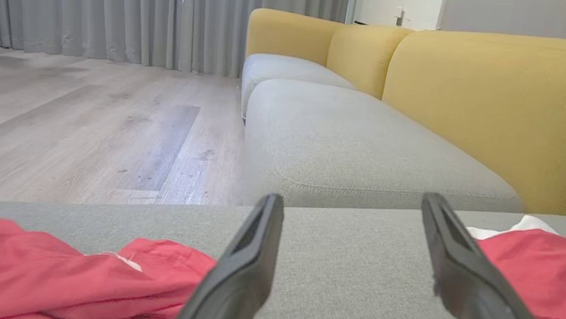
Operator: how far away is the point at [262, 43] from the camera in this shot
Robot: About 2.740 m
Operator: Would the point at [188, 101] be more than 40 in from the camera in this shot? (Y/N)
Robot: Y
